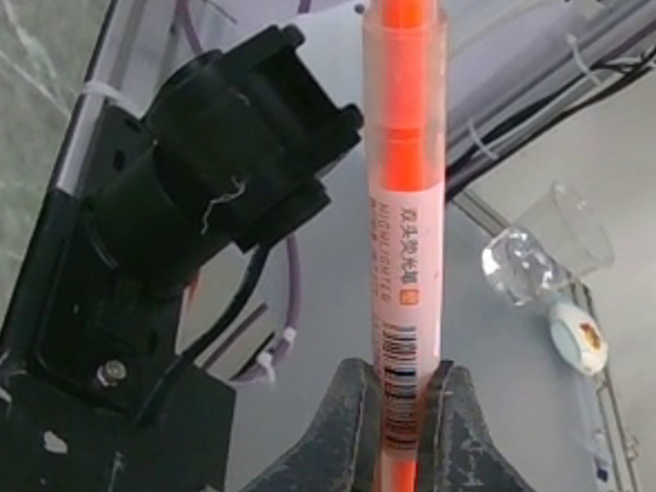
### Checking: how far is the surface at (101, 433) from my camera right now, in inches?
~17.8 in

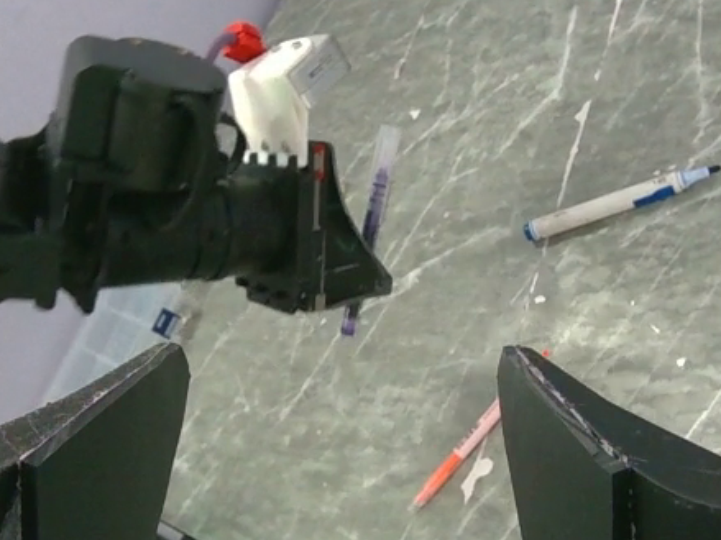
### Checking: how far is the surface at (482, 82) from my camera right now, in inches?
~25.7 in

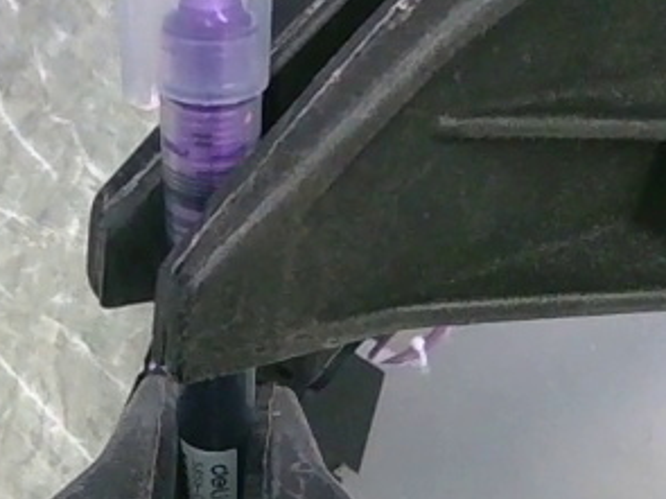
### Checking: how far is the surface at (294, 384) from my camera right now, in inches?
~19.2 in

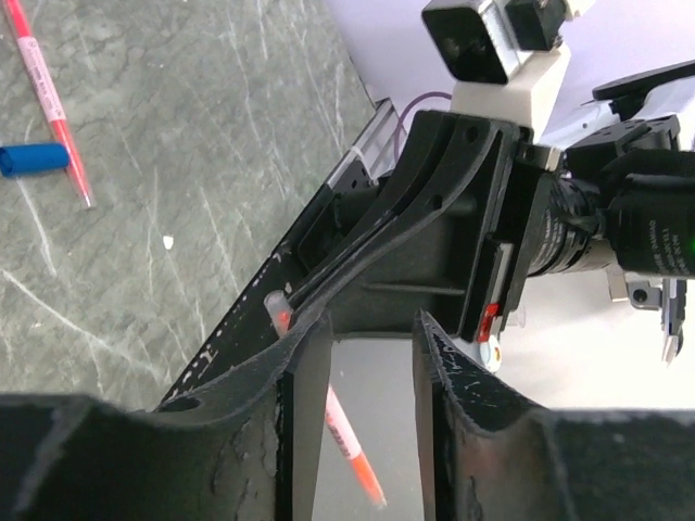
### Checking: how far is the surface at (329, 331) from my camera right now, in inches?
~5.8 in

